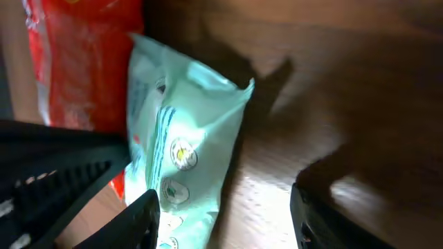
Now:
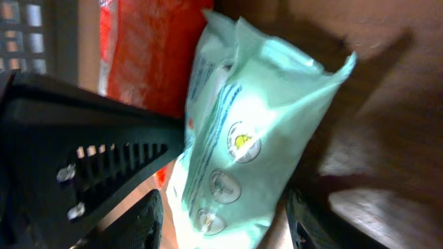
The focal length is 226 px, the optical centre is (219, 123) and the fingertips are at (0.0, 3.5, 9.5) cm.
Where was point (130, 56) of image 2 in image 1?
[69, 78]
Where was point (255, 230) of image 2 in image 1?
[208, 217]
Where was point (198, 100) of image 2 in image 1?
[139, 119]
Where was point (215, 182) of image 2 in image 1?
[167, 189]
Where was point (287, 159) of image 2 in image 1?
[221, 161]
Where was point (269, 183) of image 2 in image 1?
[211, 180]
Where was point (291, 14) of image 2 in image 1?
[208, 35]
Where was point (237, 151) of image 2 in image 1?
[180, 162]
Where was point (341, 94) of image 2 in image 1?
[254, 101]
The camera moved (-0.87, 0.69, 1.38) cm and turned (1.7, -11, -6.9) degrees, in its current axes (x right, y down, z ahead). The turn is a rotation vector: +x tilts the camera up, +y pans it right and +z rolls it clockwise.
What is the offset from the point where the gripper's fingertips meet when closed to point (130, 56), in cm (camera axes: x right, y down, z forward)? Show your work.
Same point in image 1: (69, 78)
Lens distortion: small
Corrected for the turn = (69, 78) rotated by (-1.7, 11, 6.9) degrees = (131, 75)
Shift in y = 75 - 56 = 19 px
Pixels from centre = 75 - 123 = -48 px
Depth = (focal length · move down - pixels from centre · move ahead) / shift = (226 · 0.69 - (-48) · 1.38) / 19 = (155.94 - (-66.24)) / 19 = 222.18 / 19 = 11.7 cm
Right of the camera = (x - centre x) · depth / focal length = (130 - 219) · 11.7 / 226 = -4.6 cm
Down from the camera = (y - centre y) · depth / focal length = (56 - 123) · 11.7 / 226 = -3.5 cm
From the fingertips = (right, down, depth) - fingertips = (-4.6, -3.5, 11.7) - (0.0, 3.5, 9.5) = (-4.6, -7.0, 2.2) cm
Would closing now pinch that exact spot? no
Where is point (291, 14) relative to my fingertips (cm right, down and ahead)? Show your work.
Same point in image 1: (208, 35)
Lens distortion: small
Corrected for the turn = (208, 35) rotated by (-1.7, 11, 6.9) degrees = (262, 43)
Shift in x = 262 - 291 = -29 px
Pixels from centre = 262 - 219 = 43 px
Depth = (focal length · move right - pixels from centre · move ahead) / shift = (226 · (-0.87) - 43 · 1.38) / (-29) = (-196.62 - 59.34) / (-29) = -255.96 / (-29) = 8.8 cm
Right of the camera = (x - centre x) · depth / focal length = (291 - 219) · 8.8 / 226 = 2.8 cm
Down from the camera = (y - centre y) · depth / focal length = (14 - 123) · 8.8 / 226 = -4.2 cm
From the fingertips = (right, down, depth) - fingertips = (2.8, -4.2, 8.8) - (0.0, 3.5, 9.5) = (2.8, -7.7, -0.7) cm
Would closing now pinch that exact spot? no
